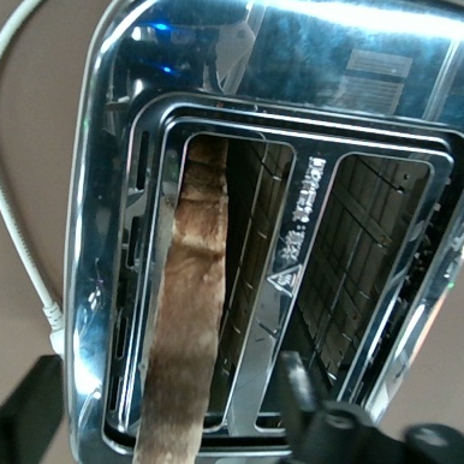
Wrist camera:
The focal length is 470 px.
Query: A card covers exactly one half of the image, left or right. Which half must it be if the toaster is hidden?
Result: right
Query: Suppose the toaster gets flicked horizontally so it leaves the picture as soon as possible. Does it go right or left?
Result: right
